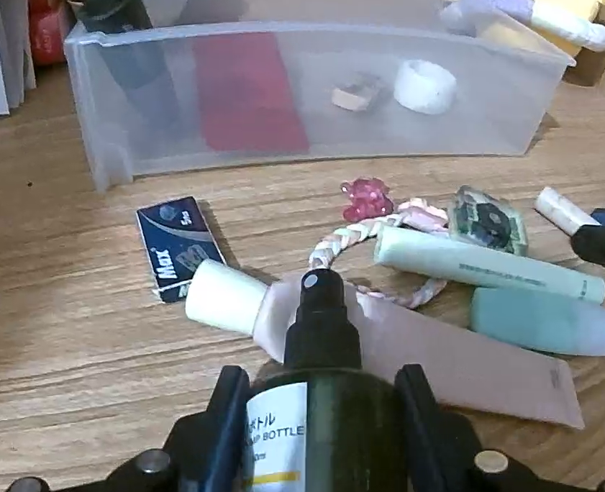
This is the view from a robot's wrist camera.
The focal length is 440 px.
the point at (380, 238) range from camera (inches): 6.5
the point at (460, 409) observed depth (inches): 5.3
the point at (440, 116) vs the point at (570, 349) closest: point at (570, 349)
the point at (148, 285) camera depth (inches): 6.4
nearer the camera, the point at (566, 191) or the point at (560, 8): point at (566, 191)
